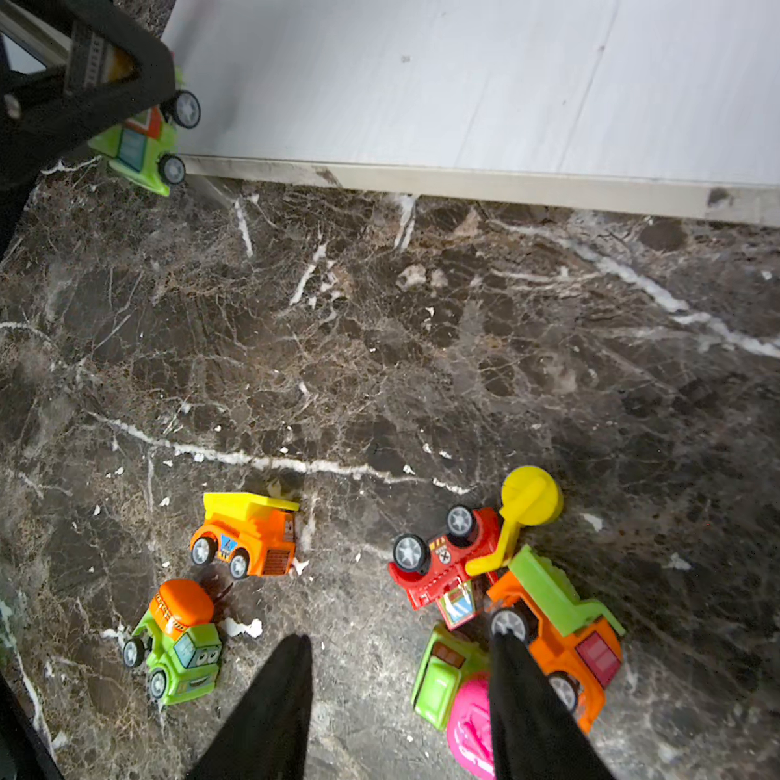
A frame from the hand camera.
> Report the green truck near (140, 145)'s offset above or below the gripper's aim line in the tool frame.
up by 0.095 m
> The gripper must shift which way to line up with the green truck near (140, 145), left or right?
left
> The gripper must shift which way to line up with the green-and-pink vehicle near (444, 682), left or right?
right
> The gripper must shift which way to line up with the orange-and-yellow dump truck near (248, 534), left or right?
left
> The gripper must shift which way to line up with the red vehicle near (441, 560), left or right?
right
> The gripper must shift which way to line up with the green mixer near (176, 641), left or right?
left
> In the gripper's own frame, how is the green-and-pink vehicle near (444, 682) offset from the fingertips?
right by 0.017 m; down by 0.061 m; forward by 0.033 m
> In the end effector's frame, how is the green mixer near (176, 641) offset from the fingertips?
left by 0.108 m; down by 0.108 m; forward by 0.081 m
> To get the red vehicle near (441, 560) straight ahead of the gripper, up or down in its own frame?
down
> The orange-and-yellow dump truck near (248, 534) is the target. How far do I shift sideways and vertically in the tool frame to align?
left by 0.069 m; down by 0.058 m
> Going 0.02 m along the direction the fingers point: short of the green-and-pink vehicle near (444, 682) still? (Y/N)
Y
